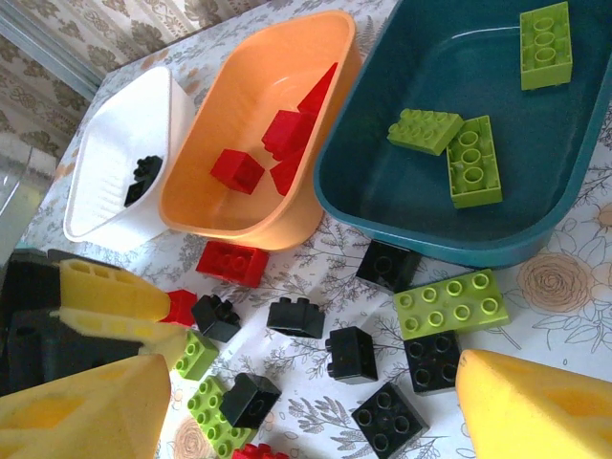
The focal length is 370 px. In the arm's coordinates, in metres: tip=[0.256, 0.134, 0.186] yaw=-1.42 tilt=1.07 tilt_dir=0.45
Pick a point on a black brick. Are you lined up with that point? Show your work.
Black brick: at (143, 177)
Going straight down, the gripper lands at: (450, 421)
Error right in the picture ~ -0.310 m
Error up in the picture ~ 0.292 m
Picture right, in the arm's axes = (cos(yaw), sin(yaw)) = (cos(-1.42), sin(-1.42)) = (0.150, -0.989)
Picture up, in the arm's axes = (-sin(yaw), cos(yaw)) = (0.989, 0.150)
Move = error right * picture right + error up * picture up = -0.310 * (0.150, -0.989) + 0.292 * (0.989, 0.150) = (0.242, 0.350) m
Target = tip + move = (0.256, 0.134) + (0.242, 0.350) = (0.498, 0.484) m
Length of the move = sqrt(0.242**2 + 0.350**2) = 0.426 m
Lined up (within 0.02 m)? 0.426 >= 0.02, so no
